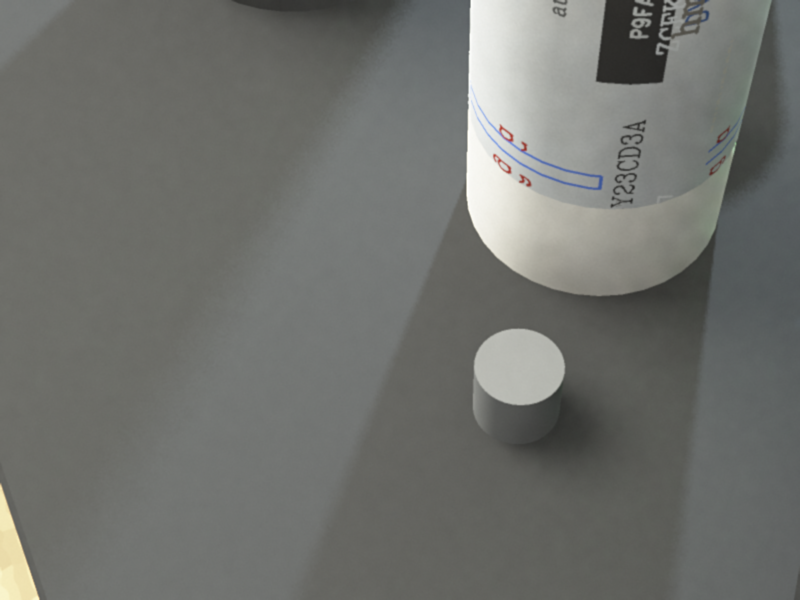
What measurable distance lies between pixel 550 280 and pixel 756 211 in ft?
0.226

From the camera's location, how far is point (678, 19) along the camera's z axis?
343mm

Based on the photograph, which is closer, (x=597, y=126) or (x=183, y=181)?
(x=597, y=126)

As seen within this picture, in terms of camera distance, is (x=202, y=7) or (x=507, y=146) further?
(x=202, y=7)

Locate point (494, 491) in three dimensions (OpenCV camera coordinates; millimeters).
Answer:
(25, 51, 396)

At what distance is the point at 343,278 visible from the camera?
17.21 inches

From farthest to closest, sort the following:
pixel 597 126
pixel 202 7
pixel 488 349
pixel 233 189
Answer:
1. pixel 202 7
2. pixel 233 189
3. pixel 488 349
4. pixel 597 126

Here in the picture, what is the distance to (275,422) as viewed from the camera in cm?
41.0

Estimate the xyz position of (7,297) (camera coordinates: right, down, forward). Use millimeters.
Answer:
(-114, -1, 436)

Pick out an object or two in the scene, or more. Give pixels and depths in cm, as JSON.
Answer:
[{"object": "cylinder", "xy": [517, 386], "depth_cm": 39.1}]

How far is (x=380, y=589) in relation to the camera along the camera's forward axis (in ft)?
1.249

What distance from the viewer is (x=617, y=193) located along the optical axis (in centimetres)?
39.3

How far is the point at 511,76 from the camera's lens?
0.376 meters

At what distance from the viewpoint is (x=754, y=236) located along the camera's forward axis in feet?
1.452

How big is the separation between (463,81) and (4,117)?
0.481 ft

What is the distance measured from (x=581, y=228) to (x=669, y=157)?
3.5 cm

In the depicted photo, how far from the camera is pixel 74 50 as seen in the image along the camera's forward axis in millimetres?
493

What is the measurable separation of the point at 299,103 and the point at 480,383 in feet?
0.432
